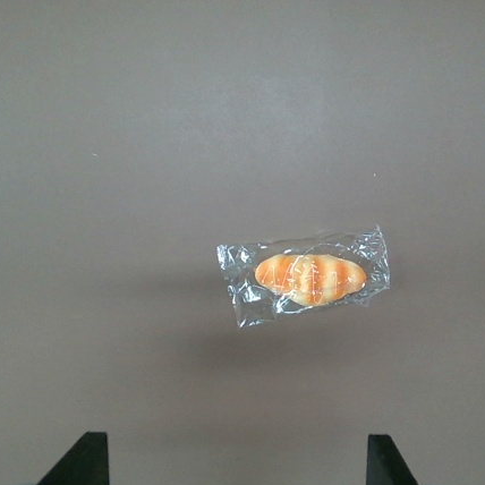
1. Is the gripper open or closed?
Open
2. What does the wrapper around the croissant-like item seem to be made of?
Clear plastic
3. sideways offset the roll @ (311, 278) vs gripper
Right: 0.066 m
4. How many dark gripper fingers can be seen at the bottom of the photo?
Two
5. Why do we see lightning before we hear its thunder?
Light travels through air much faster than sound does.
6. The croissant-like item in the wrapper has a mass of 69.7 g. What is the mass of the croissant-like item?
69.7 g
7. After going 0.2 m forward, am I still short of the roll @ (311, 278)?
Yes
